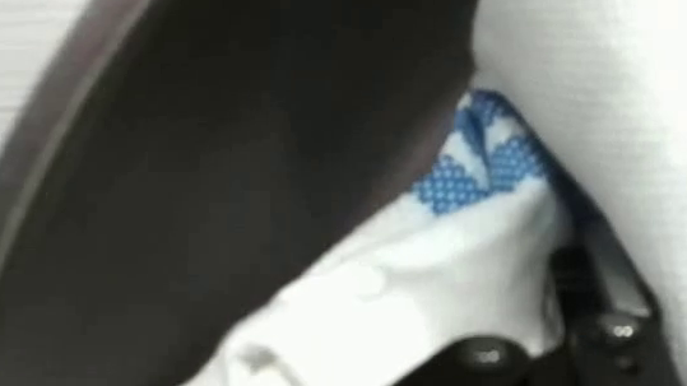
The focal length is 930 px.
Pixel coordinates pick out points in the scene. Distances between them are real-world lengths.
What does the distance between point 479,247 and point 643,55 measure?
0.047 meters

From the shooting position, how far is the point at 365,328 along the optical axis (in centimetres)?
16.8

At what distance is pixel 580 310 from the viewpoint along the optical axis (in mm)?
142

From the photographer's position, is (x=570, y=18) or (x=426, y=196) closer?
(x=570, y=18)

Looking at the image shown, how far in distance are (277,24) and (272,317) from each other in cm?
5.1

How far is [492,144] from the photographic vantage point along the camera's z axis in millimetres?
165

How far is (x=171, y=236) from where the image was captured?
163 millimetres

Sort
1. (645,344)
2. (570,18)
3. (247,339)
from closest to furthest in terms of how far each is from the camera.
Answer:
(645,344) → (570,18) → (247,339)

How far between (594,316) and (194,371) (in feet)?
0.255

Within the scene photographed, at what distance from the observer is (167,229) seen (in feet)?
0.531

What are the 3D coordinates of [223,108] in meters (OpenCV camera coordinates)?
(-0.020, -0.014, 0.161)

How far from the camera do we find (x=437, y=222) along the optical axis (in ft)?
0.550

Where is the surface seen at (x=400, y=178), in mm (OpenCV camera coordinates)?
(11, -3, 179)

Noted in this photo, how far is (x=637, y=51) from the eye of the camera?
0.445 feet

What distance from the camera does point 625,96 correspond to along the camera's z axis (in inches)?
5.40

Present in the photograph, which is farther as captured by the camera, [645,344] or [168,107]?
[168,107]

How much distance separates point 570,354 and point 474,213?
45 mm

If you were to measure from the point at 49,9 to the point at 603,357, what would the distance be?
0.402 feet

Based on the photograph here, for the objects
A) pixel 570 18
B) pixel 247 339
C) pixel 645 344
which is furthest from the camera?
pixel 247 339

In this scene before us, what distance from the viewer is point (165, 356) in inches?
6.60

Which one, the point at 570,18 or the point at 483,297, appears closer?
the point at 570,18

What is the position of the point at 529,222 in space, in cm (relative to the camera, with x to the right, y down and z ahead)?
(3.3, 0.5, 16.5)
